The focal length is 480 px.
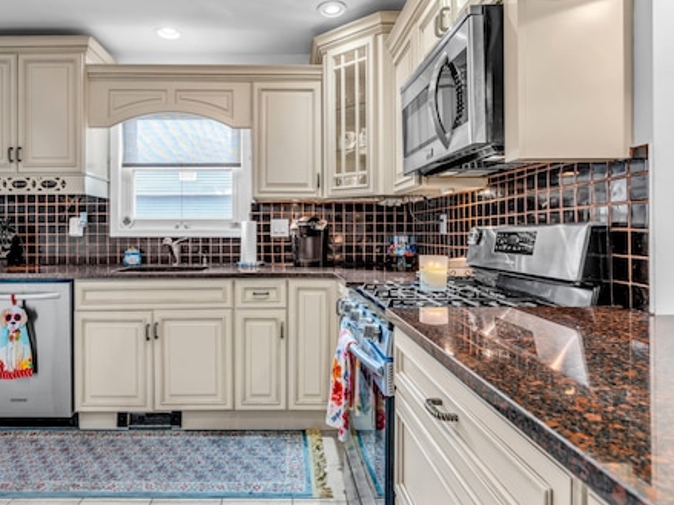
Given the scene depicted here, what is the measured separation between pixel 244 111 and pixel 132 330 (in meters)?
1.52

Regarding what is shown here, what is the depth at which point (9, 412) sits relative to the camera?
2517mm

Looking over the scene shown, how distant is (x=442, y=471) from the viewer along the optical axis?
3.17 feet

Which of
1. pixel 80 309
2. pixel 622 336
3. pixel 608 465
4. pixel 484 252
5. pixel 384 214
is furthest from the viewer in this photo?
pixel 384 214

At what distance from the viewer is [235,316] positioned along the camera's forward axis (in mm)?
2695

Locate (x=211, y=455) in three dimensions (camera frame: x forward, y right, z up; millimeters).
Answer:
(2408, -645, -1023)

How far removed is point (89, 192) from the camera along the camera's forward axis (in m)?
2.87

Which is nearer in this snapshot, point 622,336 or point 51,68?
point 622,336

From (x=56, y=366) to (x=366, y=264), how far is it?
1984 millimetres

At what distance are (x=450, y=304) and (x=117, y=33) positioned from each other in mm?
2716

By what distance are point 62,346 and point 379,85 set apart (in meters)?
2.31

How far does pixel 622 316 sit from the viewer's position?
4.09 ft

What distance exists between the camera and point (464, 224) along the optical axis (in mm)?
2561

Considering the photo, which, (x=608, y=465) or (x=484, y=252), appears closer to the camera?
(x=608, y=465)

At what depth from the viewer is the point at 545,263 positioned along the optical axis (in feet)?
5.11

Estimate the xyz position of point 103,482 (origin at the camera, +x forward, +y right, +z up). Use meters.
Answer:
(2.08, -1.05, -1.03)

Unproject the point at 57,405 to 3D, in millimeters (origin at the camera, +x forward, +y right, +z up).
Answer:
(2531, -1554, -852)

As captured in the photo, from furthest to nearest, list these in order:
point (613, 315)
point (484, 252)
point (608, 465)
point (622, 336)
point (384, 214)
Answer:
point (384, 214), point (484, 252), point (613, 315), point (622, 336), point (608, 465)

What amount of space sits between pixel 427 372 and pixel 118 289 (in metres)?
2.07

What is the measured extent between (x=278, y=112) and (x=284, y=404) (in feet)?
5.87

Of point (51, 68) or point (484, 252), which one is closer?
point (484, 252)

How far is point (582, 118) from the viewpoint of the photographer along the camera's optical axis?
1.31m

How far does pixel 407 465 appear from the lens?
4.15ft
